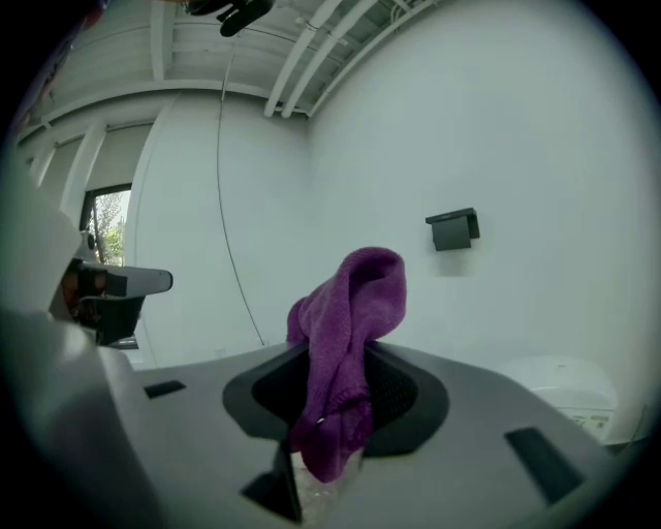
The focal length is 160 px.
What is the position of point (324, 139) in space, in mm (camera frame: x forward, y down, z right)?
(1199, -1110, -101)

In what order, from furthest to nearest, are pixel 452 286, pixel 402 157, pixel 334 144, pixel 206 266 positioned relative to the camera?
pixel 334 144 → pixel 206 266 → pixel 402 157 → pixel 452 286

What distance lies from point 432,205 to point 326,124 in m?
1.265

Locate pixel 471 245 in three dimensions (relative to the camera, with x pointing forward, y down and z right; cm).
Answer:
(49.3, -6.5, 52.8)

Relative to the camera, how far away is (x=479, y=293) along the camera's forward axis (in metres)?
0.475

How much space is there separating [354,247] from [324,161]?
0.833 m

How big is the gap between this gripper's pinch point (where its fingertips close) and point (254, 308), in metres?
1.177

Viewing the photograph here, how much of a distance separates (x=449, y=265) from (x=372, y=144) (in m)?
0.815

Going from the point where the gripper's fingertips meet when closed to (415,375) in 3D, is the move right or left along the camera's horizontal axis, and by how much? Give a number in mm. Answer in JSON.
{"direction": "right", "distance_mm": 41}

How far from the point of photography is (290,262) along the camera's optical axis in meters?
1.265

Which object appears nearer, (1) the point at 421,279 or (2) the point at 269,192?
(1) the point at 421,279

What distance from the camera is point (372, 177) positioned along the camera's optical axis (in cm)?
84.6

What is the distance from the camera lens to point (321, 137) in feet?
4.068

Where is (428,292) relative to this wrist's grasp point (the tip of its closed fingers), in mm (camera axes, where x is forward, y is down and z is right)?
(551, 91, 436)

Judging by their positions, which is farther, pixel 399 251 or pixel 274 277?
pixel 274 277

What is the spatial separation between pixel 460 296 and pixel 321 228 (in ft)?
3.642

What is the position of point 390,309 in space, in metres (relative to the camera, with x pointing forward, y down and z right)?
(0.094, 0.030, 0.035)

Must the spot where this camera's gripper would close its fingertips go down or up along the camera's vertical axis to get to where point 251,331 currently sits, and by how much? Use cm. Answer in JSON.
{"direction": "down", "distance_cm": 47.0}

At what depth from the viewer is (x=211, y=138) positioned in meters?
0.906

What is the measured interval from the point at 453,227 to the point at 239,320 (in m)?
1.365

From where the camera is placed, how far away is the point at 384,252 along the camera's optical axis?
0.104m

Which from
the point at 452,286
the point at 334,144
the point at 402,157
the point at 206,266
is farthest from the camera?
the point at 334,144

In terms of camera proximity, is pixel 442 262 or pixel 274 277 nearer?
pixel 442 262

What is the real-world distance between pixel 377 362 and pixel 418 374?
0.077 ft

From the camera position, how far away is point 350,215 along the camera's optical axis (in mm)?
1035

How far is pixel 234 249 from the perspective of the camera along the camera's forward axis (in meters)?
1.027

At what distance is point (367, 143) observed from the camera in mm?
836
